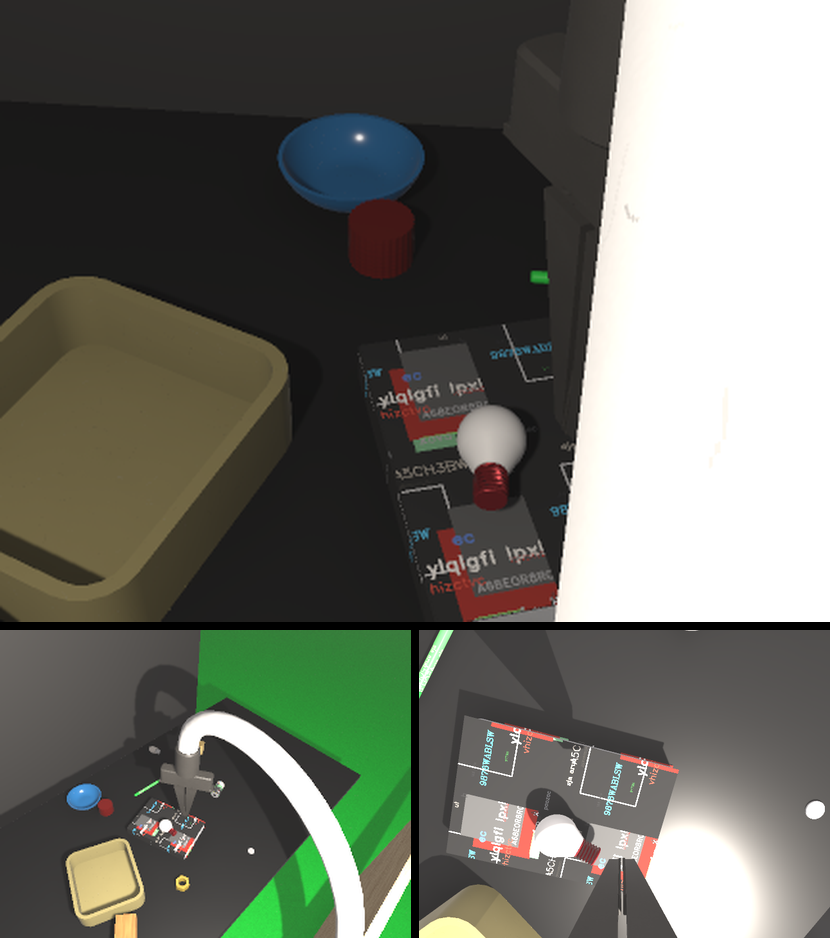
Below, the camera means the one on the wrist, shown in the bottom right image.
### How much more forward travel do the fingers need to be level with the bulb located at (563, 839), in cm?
Roughly 4.7 centimetres.

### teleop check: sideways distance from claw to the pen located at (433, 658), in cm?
About 15.8 centimetres to the left.

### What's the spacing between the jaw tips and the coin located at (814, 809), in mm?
Estimated at 217 millimetres.

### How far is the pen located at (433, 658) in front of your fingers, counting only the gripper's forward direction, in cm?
The pen located at (433, 658) is 9.8 centimetres ahead.

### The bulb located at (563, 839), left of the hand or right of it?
My answer: left.

